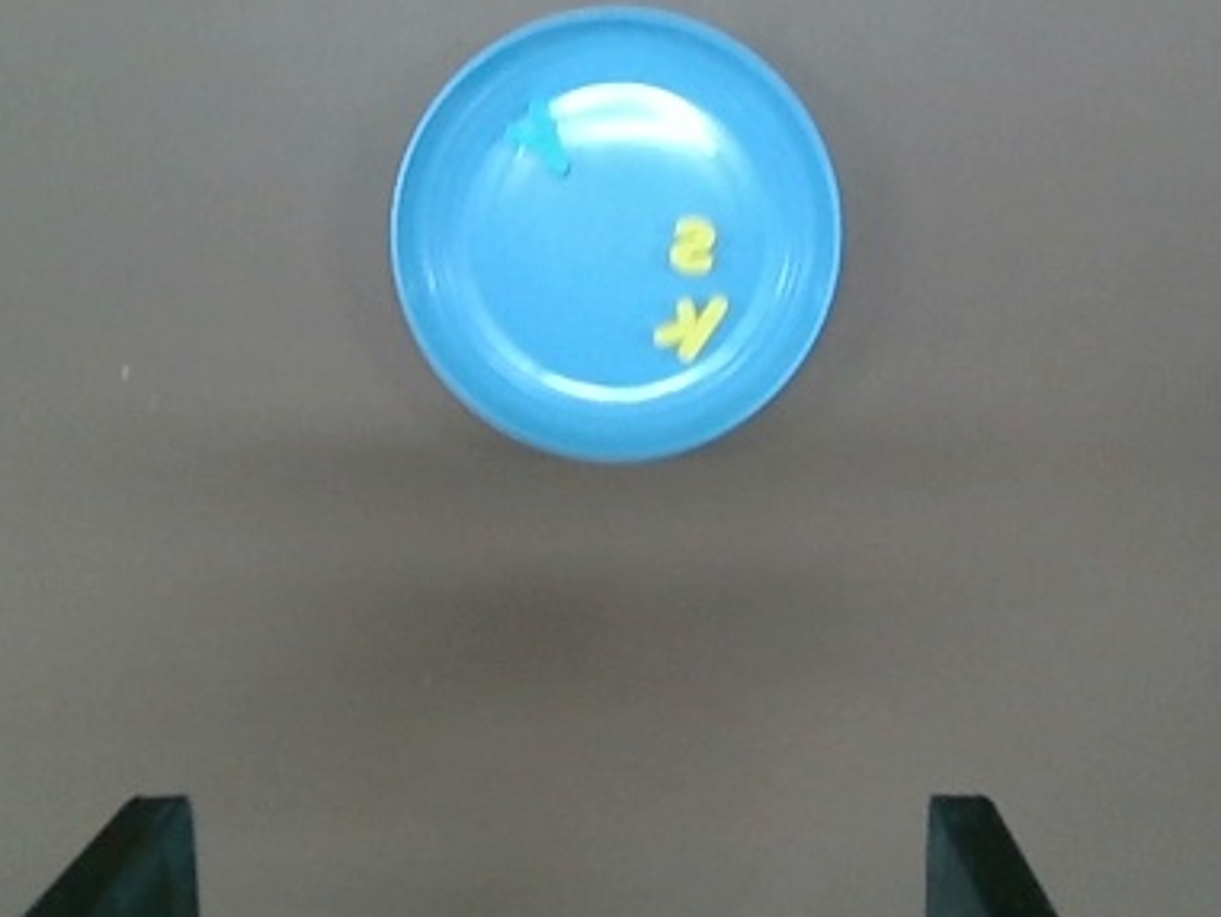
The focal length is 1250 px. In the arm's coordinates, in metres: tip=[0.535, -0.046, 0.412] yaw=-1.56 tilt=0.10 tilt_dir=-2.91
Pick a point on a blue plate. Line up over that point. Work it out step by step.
Blue plate: pixel (616, 203)
Where the gripper would land: (602, 325)
Offset right in the image ≈ 0.008 m
Offset up in the image ≈ 0.055 m
Image right, in the arm's axes = (cos(yaw), sin(yaw)) = (cos(-1.56), sin(-1.56)) = (0.011, -1.000)
Image up, in the arm's axes = (-sin(yaw), cos(yaw)) = (1.000, 0.011)
Move = offset right × image right + offset up × image up = 0.008 × (0.011, -1.000) + 0.055 × (1.000, 0.011) = (0.055, -0.007) m
Target = tip + move = (0.535, -0.046) + (0.055, -0.007) = (0.590, -0.053) m
Length of the move = √(0.055² + (-0.007)²) = 0.055 m
Lined up before the move (within 0.02 m)? 0.055 ≥ 0.02, so no
